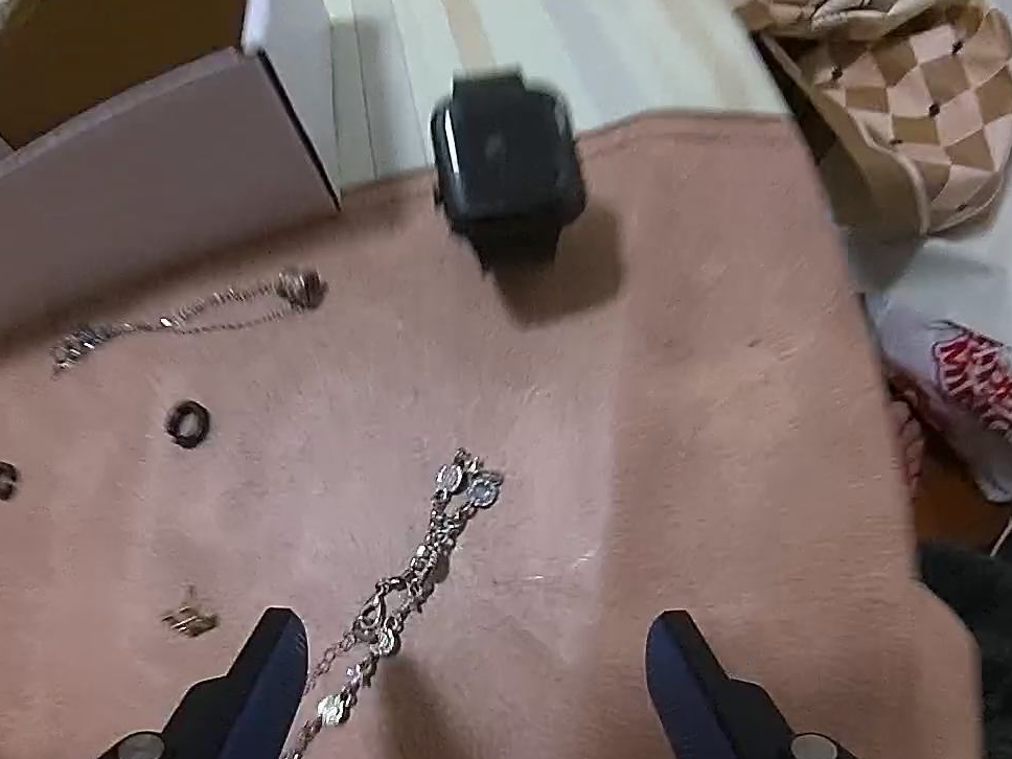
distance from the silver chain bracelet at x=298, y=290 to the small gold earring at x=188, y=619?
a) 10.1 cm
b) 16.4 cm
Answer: a
